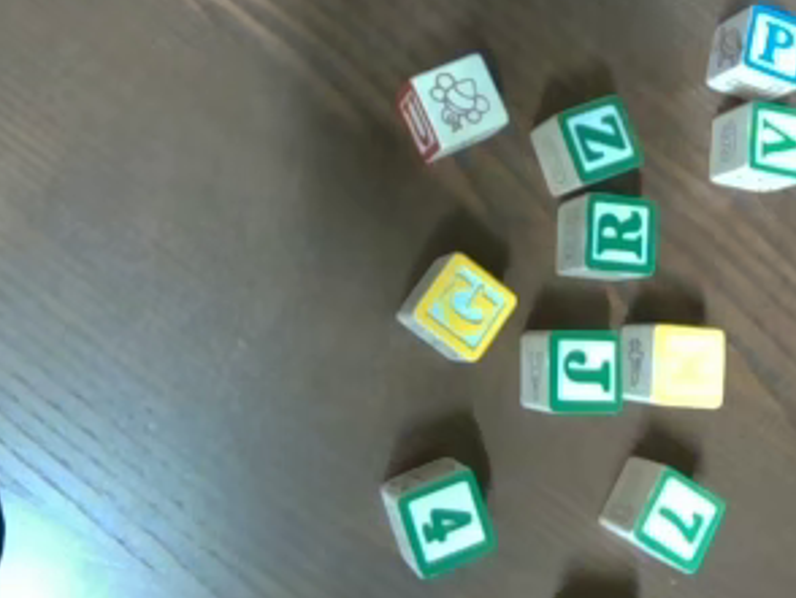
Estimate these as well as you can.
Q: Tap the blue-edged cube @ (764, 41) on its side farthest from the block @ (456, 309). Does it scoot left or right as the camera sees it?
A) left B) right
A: A
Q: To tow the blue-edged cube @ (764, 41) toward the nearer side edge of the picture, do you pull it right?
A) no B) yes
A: B
